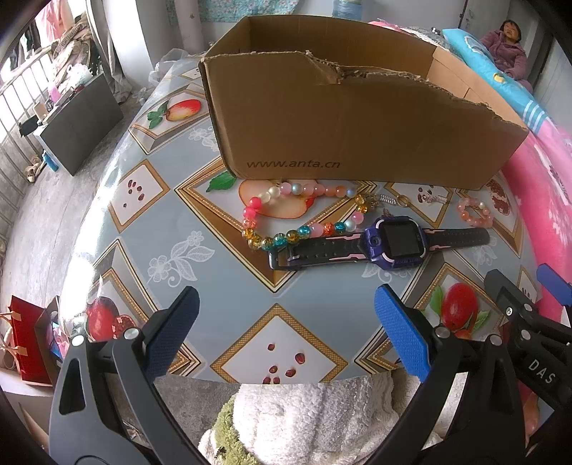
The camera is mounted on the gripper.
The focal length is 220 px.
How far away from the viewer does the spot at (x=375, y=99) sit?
11.4 cm

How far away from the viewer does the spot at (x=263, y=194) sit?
17.6 cm

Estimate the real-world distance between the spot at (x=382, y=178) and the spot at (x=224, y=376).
20.7 cm

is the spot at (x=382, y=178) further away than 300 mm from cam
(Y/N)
N

